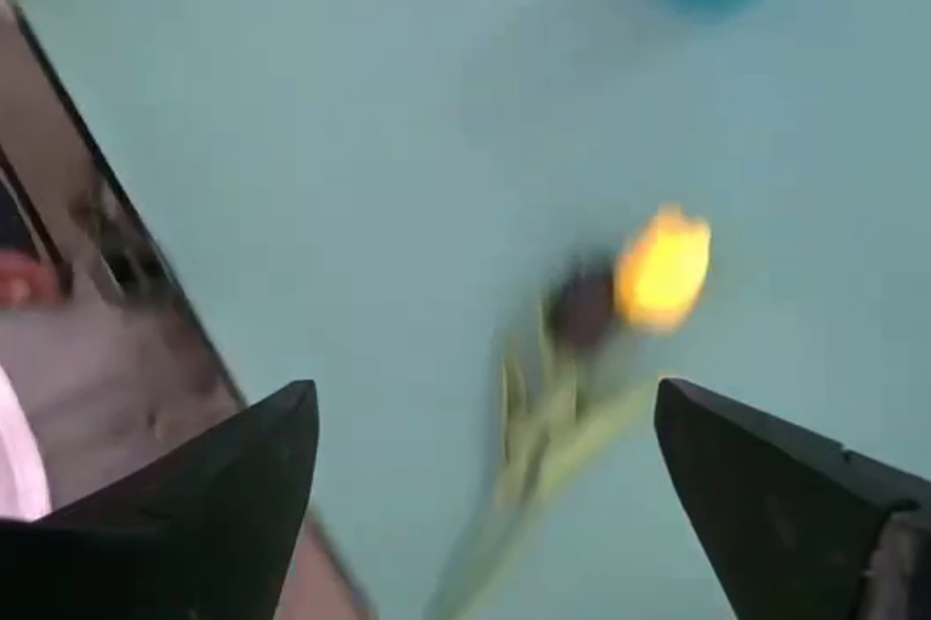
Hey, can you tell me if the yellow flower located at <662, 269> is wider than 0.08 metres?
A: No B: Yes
A
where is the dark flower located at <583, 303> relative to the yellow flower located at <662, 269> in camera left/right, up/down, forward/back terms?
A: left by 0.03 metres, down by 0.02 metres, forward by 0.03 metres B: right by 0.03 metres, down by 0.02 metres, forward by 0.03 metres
A
